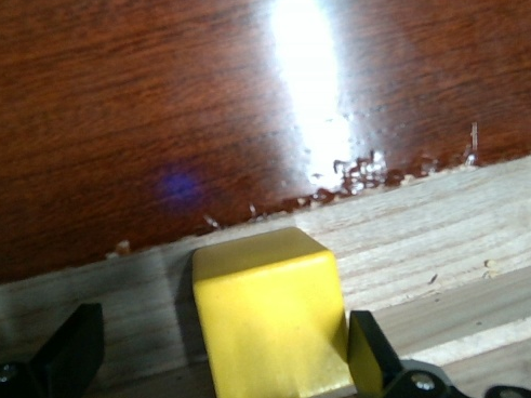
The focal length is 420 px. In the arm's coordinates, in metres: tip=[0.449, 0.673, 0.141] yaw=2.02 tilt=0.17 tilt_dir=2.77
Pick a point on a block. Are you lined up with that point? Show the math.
Block: pixel (269, 320)
Going straight down, the gripper lands at: (229, 317)
Gap right in the picture ≈ 0.013 m
Gap up in the picture ≈ 0.006 m
Picture right, in the arm's axes = (cos(yaw), sin(yaw)) = (cos(2.02), sin(2.02)) = (-0.434, 0.901)
Picture up, in the arm's axes = (-sin(yaw), cos(yaw)) = (-0.901, -0.434)
Move = gap right × picture right + gap up × picture up = 0.013 × (-0.434, 0.901) + 0.006 × (-0.901, -0.434) = (-0.011, 0.009) m
Goal = tip + move = (0.449, 0.673) + (-0.011, 0.009) = (0.438, 0.682) m
Length of the move = √((-0.011)² + 0.009²) = 0.014 m
Lined up (within 0.02 m)? 0.014 < 0.02, so yes
